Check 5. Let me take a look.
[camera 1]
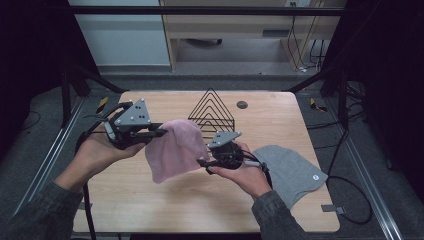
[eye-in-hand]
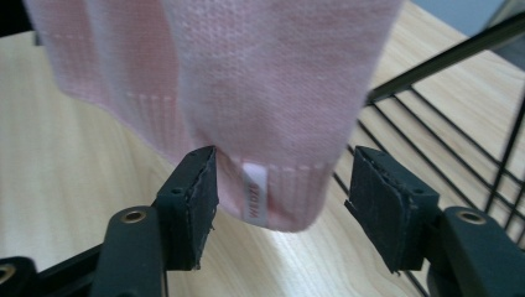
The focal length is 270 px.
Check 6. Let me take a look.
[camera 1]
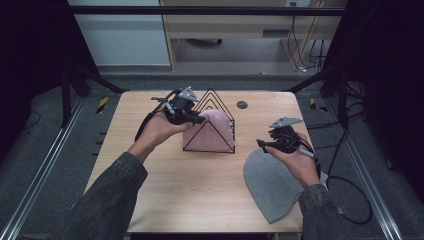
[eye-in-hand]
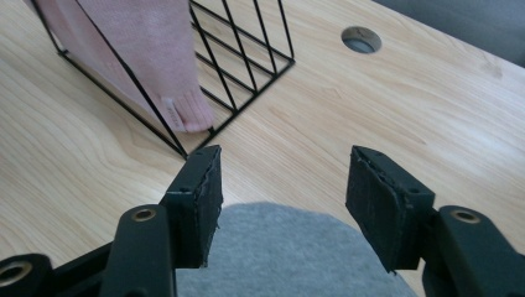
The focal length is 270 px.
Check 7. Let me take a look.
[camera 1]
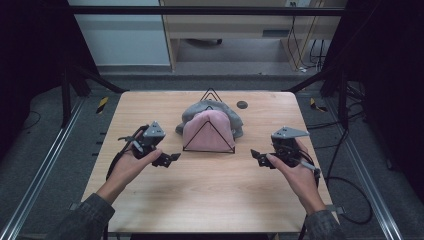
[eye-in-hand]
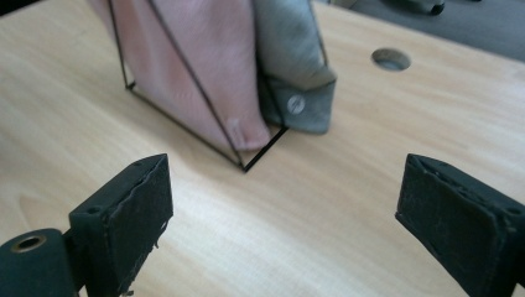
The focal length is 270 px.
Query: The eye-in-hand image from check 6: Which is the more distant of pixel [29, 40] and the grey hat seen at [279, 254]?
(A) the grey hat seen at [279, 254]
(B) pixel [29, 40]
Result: (B)
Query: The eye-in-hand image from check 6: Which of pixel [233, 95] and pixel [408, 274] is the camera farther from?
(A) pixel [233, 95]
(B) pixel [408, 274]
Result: (A)
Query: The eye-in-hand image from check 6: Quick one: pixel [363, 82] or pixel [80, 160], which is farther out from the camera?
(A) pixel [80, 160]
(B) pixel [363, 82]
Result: (B)
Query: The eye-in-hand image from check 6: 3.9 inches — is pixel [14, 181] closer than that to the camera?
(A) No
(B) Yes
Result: (A)
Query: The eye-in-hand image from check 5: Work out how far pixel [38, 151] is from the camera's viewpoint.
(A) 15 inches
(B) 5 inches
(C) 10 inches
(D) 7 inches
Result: (C)
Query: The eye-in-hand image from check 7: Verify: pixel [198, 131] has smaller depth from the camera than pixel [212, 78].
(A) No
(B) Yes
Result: (A)
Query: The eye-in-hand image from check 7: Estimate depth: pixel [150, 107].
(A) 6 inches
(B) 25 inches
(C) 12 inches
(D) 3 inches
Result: (C)
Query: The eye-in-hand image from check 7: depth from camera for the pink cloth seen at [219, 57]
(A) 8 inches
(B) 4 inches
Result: (A)
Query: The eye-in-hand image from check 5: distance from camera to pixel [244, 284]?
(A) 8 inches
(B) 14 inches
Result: (A)
